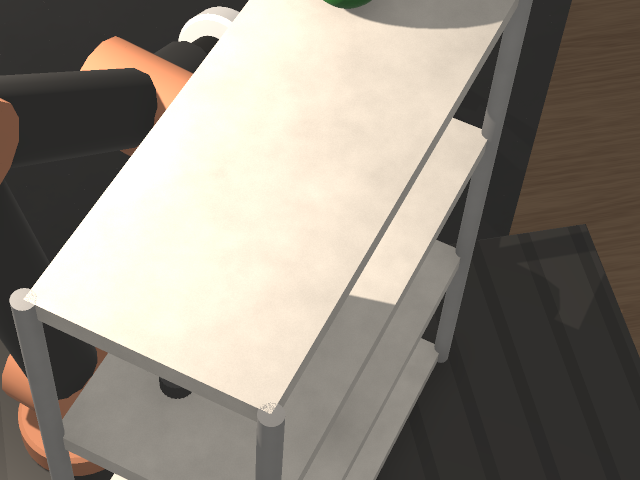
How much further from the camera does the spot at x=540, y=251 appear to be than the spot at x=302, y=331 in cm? 70.8
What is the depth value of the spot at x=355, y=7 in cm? 100.2
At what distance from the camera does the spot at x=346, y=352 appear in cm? 105.0
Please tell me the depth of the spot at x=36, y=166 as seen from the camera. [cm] 159.2
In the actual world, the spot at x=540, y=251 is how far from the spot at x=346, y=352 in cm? 56.5
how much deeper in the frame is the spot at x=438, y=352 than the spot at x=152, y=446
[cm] 46.1
